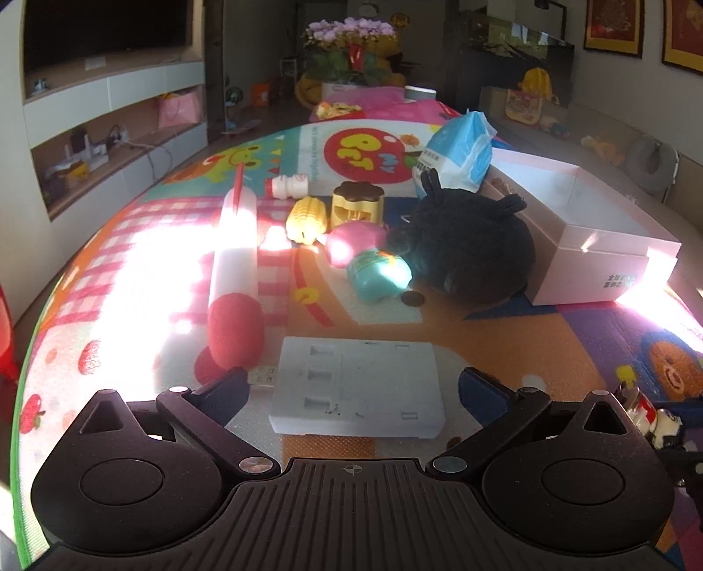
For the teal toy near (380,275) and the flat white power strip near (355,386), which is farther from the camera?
The teal toy
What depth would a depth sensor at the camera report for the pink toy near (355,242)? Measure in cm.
Roughly 21.1 cm
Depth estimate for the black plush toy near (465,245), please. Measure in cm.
Roughly 18.3 cm
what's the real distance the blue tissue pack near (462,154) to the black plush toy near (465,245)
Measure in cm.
Roughly 11.3 cm
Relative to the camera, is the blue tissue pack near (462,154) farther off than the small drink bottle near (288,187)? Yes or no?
No
